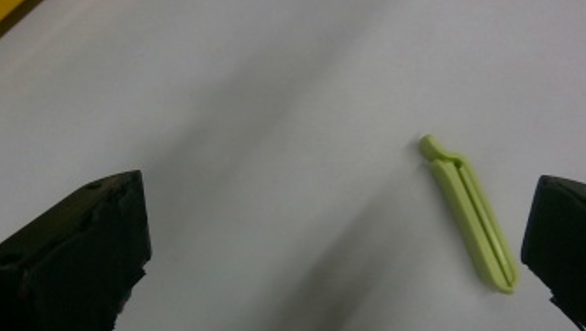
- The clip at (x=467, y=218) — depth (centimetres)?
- 14.3 centimetres from the camera.
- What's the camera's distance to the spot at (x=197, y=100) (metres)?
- Depth: 0.169 metres.
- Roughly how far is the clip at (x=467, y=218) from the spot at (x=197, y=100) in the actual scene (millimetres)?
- Approximately 122 millimetres.
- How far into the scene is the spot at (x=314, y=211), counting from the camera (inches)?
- 6.2 inches, roughly.
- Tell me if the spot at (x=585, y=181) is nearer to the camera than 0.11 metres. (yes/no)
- No.
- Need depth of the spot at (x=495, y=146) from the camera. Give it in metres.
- Roughly 0.160 metres from the viewpoint.
